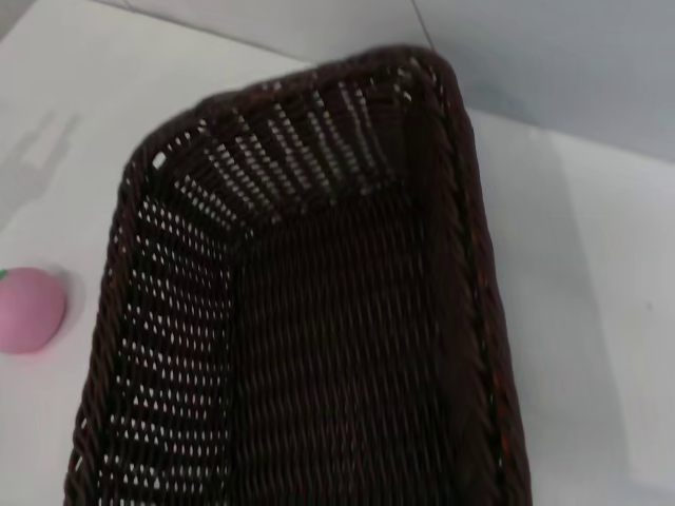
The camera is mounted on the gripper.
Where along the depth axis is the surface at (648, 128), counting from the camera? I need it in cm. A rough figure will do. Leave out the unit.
33
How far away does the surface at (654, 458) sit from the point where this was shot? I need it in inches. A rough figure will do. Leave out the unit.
11
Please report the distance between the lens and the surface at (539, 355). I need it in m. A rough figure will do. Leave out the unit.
0.33
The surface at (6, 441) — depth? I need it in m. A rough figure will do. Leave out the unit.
0.46
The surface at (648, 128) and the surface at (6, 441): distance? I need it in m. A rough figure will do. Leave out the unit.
0.46
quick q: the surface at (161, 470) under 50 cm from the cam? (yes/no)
Yes.
